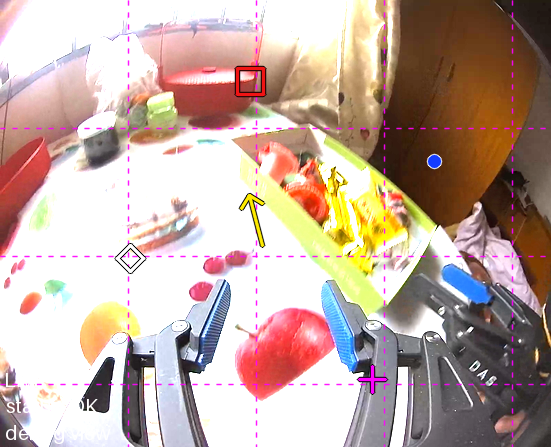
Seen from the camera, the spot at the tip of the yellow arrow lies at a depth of 23.1 centimeters.
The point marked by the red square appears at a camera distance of 37.4 centimeters.
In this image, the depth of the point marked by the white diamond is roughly 15.8 centimeters.
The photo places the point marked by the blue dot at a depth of 67.1 centimeters.
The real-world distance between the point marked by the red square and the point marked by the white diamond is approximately 41.9 centimeters.
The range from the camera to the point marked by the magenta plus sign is 4.7 centimeters.
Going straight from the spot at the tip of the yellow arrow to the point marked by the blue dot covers 87.2 centimeters.
